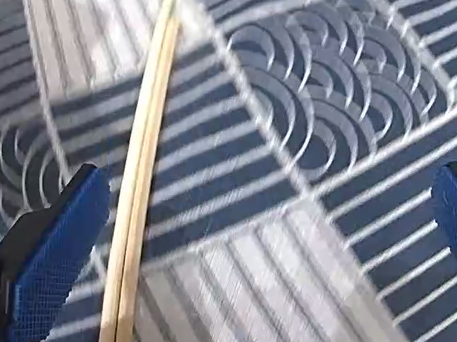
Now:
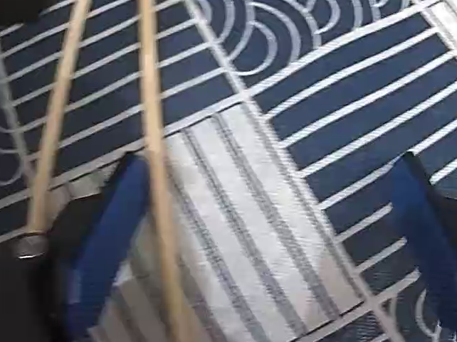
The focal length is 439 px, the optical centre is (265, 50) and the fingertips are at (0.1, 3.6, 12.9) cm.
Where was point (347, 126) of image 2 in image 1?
[402, 223]
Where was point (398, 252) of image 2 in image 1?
[447, 329]
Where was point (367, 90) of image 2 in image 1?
[419, 189]
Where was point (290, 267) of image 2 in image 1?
out of view
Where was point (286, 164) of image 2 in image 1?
[350, 260]
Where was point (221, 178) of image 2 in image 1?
[288, 271]
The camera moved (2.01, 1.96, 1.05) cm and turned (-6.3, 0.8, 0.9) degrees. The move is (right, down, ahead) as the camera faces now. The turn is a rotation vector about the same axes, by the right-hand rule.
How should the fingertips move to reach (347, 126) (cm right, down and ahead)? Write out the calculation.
In image 1: (402, 223)
Lens distortion: too large to triangulate
Depth by eye ≈ 13.2 cm
Right of the camera = (x - centre x) · depth / focal length = (347 - 265) · 13.2 / 439 = 2.5 cm
Down from the camera = (y - centre y) · depth / focal length = (126 - 50) · 13.2 / 439 = 2.3 cm
From the fingertips = (right, down, depth) - fingertips = (2.5, 2.3, 13.2) - (0.1, 3.6, 12.9) = (2.4, -1.3, 0.3) cm
Between the fingers? maybe
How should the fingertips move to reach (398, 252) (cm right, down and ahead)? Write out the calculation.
In image 1: (447, 329)
Lens distortion: too large to triangulate
Depth by eye ≈ 11.3 cm
Right of the camera ≈ 3.9 cm
Down from the camera ≈ 5.8 cm
From the fingertips = (right, down, depth) - fingertips = (3.9, 5.8, 11.3) - (0.1, 3.6, 12.9) = (3.8, 2.2, -1.6) cm
Between the fingers? maybe
